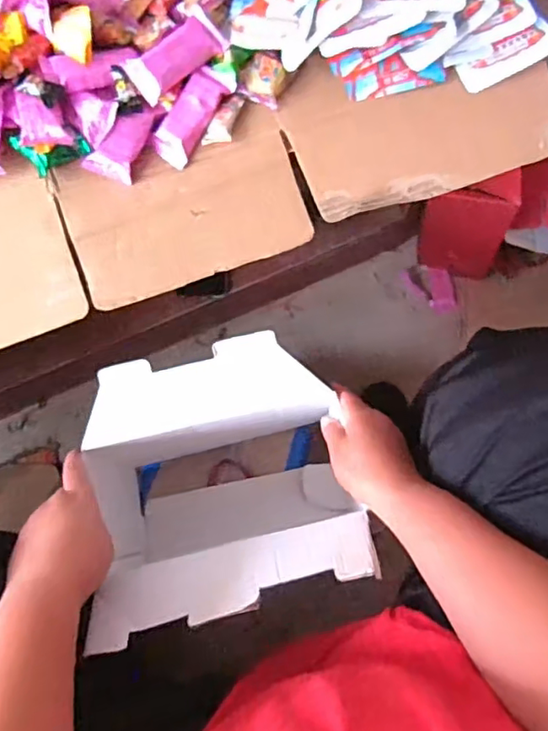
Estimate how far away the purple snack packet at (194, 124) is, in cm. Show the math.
Endpoints: (229, 66), (166, 163)
True size ~ 11.2 cm
Size in the image = sqrt((229 - 166)**2 + (163 - 66)**2) = 116 px
Focal length ~ 570 px
Depth = focal length * true size / size in the image = 570 * 11.2 / 116 = 55.0 cm
